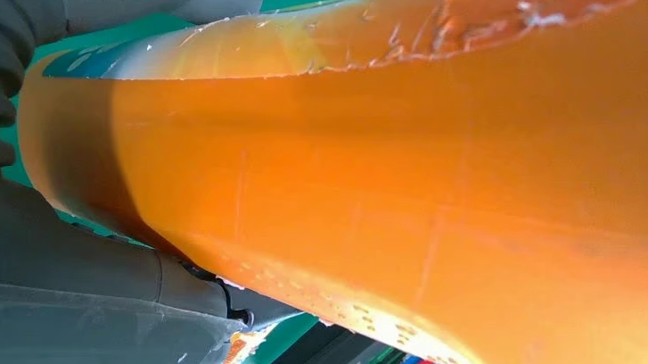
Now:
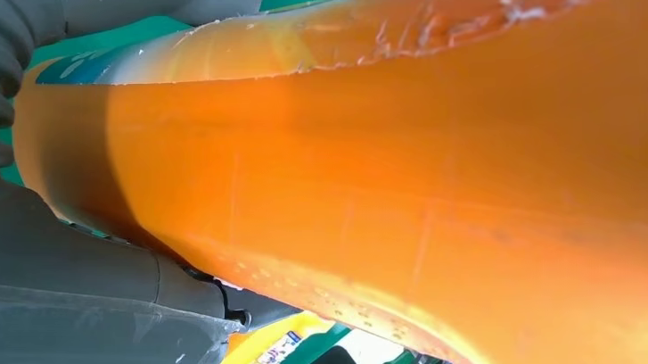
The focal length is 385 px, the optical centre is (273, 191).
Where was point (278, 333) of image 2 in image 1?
hidden
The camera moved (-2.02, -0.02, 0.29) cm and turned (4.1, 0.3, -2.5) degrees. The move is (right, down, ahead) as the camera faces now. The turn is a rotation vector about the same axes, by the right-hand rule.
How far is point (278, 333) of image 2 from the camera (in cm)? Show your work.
Match in image 1: hidden, so can't triangulate
Depth by eye: about 39.7 cm
